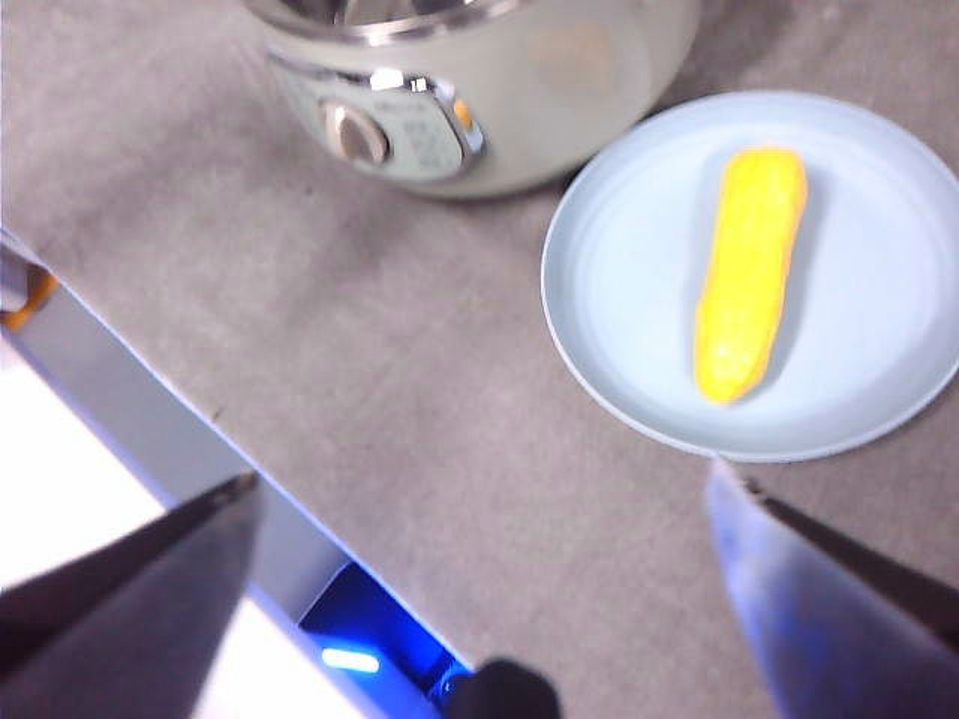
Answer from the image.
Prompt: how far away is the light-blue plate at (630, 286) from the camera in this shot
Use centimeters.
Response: roughly 36.0 centimeters

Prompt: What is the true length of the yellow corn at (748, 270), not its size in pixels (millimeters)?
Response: roughly 127 millimeters

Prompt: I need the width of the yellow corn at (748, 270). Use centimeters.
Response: roughly 3.5 centimeters

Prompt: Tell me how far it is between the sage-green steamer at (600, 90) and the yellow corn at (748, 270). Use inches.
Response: roughly 4.5 inches

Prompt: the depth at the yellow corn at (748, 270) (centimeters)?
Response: roughly 31.4 centimeters

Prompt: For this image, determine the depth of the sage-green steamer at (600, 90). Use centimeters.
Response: roughly 33.6 centimeters

